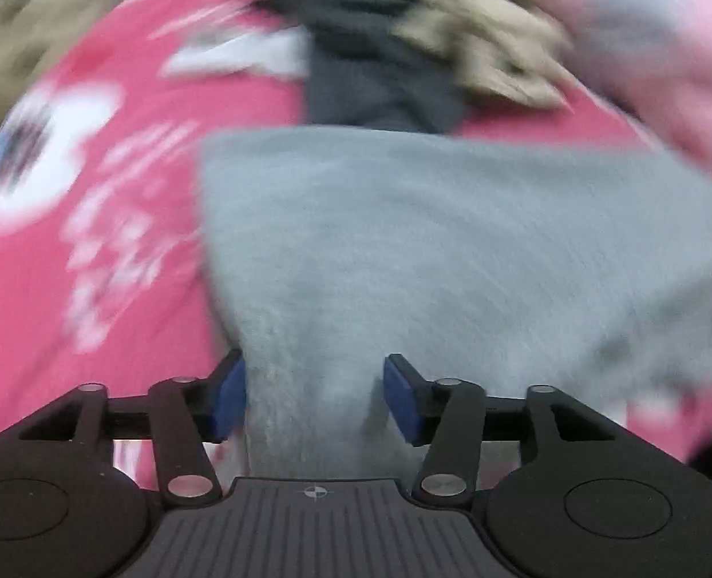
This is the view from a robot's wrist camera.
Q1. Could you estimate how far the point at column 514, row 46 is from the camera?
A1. About 39.6 centimetres

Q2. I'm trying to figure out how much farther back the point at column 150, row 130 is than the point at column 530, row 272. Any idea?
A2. About 5.7 centimetres

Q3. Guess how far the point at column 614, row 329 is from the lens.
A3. About 24.7 centimetres

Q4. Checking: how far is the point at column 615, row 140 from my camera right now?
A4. About 44.5 centimetres

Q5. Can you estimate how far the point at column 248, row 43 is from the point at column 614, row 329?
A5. About 44.0 centimetres

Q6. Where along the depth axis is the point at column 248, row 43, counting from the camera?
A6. About 40.3 centimetres

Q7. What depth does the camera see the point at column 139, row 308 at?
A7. About 22.1 centimetres

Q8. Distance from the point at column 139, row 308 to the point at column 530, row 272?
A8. About 24.0 centimetres

